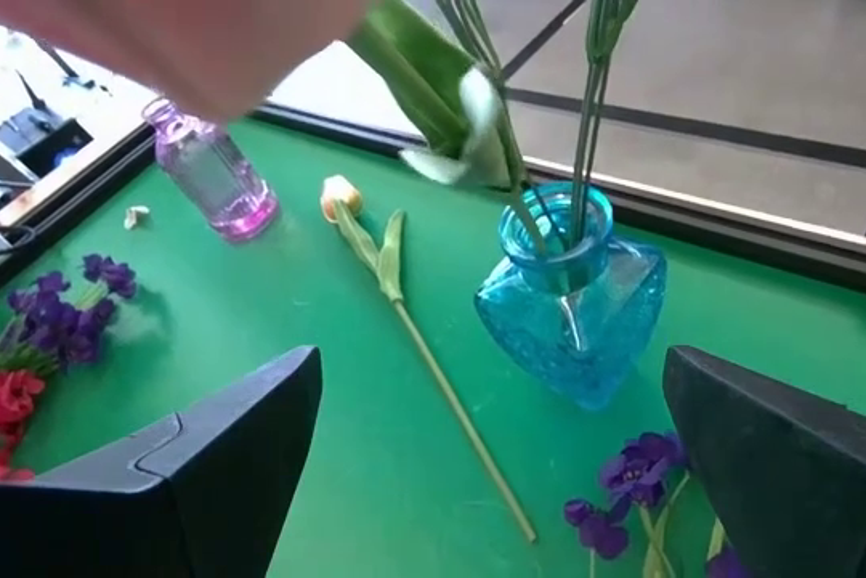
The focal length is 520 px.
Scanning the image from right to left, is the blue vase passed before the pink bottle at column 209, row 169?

Yes.

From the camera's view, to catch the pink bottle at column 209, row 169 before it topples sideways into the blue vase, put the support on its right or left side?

Right.

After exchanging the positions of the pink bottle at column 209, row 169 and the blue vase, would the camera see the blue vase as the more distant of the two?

Yes.

